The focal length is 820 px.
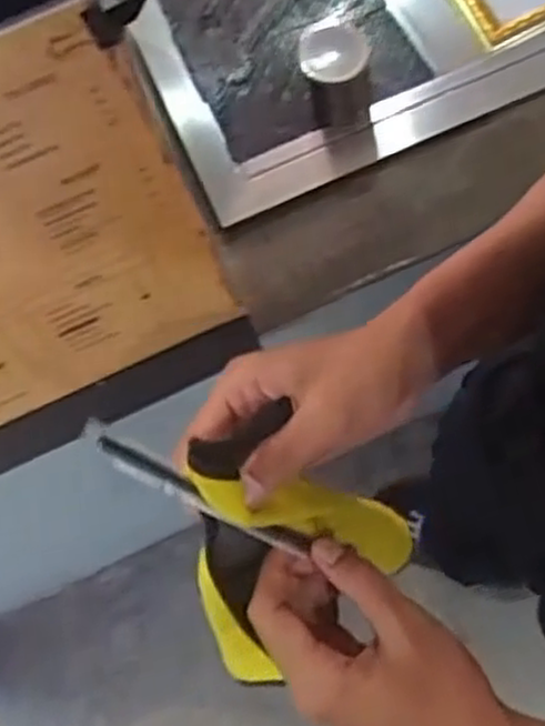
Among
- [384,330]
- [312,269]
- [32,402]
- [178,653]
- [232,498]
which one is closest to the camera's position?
[232,498]

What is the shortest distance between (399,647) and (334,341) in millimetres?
155

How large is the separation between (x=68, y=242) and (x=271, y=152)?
324 mm

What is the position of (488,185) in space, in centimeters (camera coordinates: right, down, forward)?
(22.0, -18.0, 80.8)

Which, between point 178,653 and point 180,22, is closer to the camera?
point 180,22

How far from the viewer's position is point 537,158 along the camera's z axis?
2.641ft

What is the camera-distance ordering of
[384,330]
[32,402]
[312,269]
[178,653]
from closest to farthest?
[384,330] → [32,402] → [312,269] → [178,653]

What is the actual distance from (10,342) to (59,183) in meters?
0.147

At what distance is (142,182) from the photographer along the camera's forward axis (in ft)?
1.826

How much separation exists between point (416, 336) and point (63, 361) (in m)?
0.330

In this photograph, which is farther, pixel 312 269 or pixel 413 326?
pixel 312 269

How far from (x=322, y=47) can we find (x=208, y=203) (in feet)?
0.629

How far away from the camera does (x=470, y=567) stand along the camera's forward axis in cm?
150.9

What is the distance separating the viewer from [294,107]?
0.845 metres

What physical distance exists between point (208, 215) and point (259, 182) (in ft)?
0.204

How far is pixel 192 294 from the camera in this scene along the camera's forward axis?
0.648 m

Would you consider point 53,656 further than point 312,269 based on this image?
Yes

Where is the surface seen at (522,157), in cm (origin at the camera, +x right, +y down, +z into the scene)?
(25.6, -21.1, 80.9)

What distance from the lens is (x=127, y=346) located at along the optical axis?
0.664m

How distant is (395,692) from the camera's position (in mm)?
406

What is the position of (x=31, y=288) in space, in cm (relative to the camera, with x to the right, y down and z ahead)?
(-17.0, -5.4, 58.9)

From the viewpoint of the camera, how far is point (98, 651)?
1652 mm

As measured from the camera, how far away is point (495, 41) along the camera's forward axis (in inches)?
32.91
